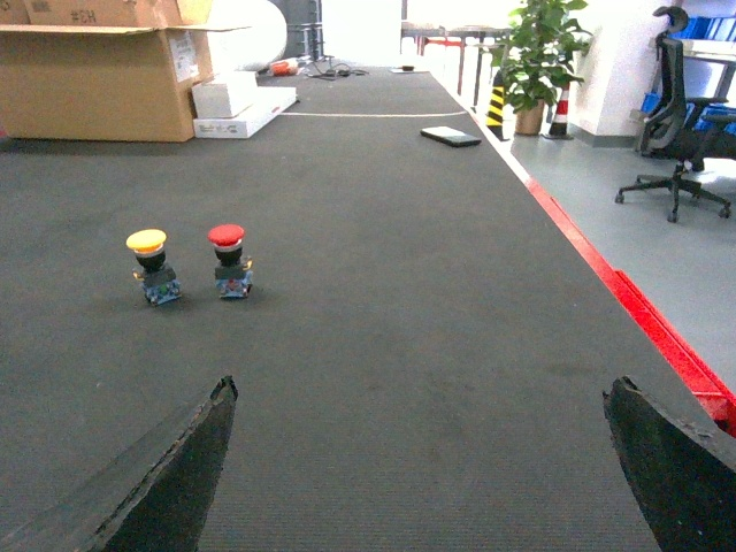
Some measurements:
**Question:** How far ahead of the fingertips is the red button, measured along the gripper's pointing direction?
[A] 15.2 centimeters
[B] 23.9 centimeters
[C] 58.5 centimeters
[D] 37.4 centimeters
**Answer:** D

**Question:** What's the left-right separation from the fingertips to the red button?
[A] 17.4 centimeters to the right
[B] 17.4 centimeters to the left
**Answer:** B

